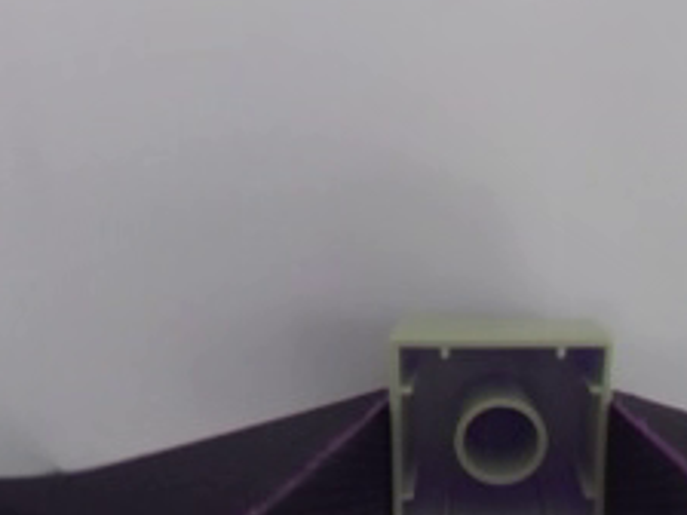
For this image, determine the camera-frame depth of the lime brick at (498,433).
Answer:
0.096 metres
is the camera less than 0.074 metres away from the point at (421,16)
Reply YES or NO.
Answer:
NO
